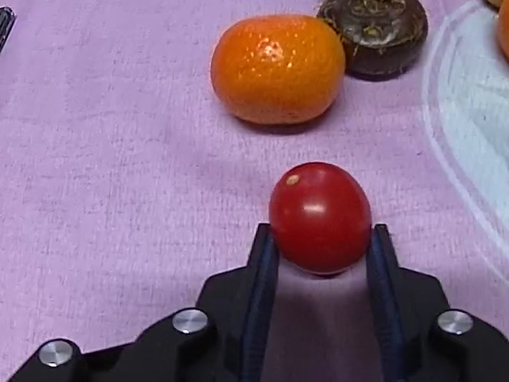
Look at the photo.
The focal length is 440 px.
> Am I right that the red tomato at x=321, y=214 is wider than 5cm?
No.
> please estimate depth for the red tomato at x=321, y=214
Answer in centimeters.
Roughly 10.7cm.
